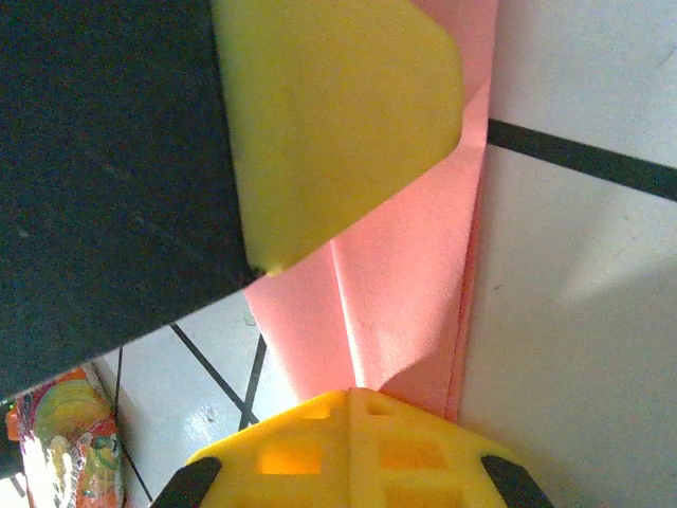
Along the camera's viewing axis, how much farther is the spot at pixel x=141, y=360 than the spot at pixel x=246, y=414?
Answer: Approx. 0.058 meters
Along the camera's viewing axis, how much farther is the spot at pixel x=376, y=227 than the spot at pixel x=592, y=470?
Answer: Approx. 0.021 meters
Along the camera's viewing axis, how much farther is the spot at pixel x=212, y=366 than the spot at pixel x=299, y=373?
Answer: Approx. 0.033 meters
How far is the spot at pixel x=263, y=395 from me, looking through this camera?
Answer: Approx. 0.126 meters
